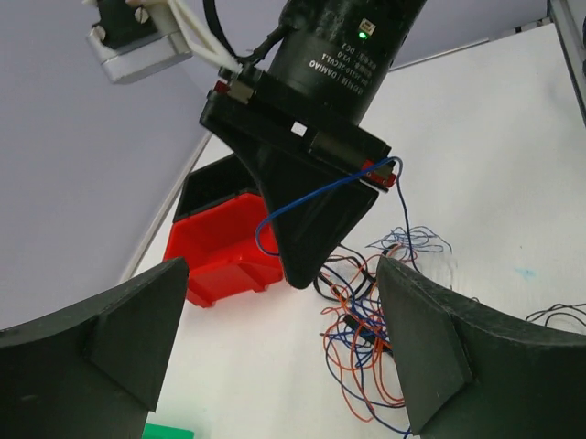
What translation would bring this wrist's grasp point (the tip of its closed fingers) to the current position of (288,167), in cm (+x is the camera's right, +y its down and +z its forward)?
(0.2, -4.6, 4.1)

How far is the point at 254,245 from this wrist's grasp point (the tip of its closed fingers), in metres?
0.408

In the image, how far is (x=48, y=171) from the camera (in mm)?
595

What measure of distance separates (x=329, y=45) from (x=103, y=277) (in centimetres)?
64.8

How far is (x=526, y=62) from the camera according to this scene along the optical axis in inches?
20.41

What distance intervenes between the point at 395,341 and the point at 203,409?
0.370 metres

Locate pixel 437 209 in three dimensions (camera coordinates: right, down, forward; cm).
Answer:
(17.2, -1.8, 43.4)

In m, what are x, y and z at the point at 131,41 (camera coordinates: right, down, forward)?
(-0.075, -0.084, 0.162)

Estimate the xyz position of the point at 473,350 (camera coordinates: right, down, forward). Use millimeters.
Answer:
(36, 25, 72)

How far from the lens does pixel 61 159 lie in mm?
614

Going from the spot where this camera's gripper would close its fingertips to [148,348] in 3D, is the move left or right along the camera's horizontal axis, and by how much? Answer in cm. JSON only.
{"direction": "left", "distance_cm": 4.0}

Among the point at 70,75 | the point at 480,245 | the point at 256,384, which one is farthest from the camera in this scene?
the point at 70,75

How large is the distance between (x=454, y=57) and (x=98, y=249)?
2.370 ft

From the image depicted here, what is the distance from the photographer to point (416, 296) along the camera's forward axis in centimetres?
10.4

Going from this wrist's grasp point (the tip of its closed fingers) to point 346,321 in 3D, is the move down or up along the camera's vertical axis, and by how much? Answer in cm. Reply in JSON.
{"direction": "down", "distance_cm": 9.2}

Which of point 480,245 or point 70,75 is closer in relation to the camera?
point 480,245

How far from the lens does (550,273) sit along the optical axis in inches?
13.04

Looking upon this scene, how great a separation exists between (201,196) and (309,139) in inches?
19.65

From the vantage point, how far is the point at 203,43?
15.9 centimetres

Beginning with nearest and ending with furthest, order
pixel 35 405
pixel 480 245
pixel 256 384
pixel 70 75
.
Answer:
pixel 35 405, pixel 480 245, pixel 256 384, pixel 70 75

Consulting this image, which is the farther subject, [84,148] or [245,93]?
[84,148]

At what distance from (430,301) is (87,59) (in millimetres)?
785

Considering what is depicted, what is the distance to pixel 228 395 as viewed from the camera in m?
0.415

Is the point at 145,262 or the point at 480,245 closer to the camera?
the point at 480,245

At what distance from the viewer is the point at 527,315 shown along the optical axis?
319 millimetres

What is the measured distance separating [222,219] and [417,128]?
1.070 ft

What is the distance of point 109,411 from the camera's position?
0.291 ft
